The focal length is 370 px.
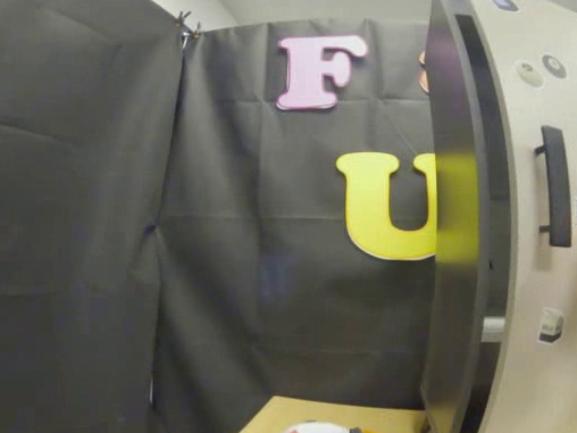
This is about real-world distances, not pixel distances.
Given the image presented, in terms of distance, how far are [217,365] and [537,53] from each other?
114.8 cm

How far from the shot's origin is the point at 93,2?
0.823 metres

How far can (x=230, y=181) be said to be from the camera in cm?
107.9

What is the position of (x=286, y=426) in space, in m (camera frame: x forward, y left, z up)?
(0.731, -0.003, -0.565)

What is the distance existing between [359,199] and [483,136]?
0.532m

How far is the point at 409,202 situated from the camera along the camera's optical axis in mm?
955

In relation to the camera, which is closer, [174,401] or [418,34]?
[174,401]

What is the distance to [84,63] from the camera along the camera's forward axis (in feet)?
2.721

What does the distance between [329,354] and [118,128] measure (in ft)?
3.120

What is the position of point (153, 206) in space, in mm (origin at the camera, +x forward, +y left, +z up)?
(1089, 422, 44)

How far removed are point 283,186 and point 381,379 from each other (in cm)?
67.3

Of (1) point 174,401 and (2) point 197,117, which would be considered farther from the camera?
(2) point 197,117

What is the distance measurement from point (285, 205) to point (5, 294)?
771 mm

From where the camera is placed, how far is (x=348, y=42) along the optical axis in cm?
116.4

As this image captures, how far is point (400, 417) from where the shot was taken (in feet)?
2.531

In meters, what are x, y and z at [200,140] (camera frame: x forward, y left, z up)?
(1.137, 0.282, 0.287)

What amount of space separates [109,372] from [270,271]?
1.833 feet

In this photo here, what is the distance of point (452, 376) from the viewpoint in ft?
1.581

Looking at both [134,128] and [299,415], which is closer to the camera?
[299,415]

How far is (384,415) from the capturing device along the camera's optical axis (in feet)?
2.577

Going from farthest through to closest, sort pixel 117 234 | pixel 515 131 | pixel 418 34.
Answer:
pixel 418 34, pixel 117 234, pixel 515 131

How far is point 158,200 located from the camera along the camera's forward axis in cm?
111.2

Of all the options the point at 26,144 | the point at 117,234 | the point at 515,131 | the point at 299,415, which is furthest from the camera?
the point at 117,234
